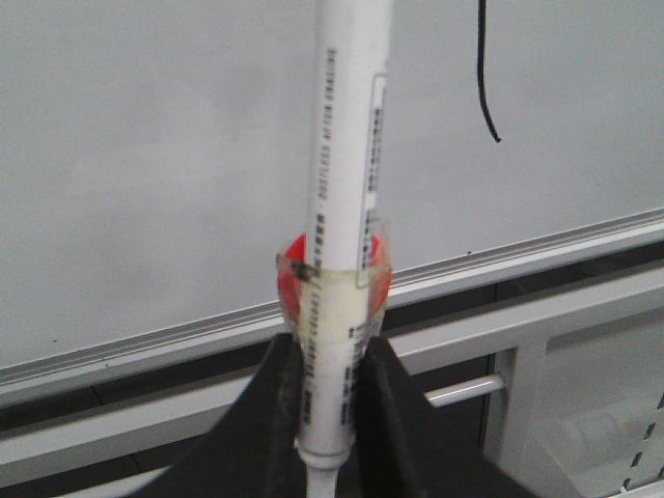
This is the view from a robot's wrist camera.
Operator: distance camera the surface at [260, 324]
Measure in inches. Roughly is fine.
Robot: Close to 9 inches.
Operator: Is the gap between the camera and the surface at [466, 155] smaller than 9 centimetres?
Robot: No
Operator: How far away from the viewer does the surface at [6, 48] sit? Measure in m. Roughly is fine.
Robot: I'd say 0.16 metres.
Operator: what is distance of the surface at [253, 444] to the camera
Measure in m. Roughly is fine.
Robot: The camera is 0.07 metres from the surface at [253, 444].
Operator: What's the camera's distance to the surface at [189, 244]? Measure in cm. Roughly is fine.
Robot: It's about 21 centimetres away.
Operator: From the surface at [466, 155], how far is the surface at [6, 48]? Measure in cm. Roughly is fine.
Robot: Straight line: 17 centimetres.
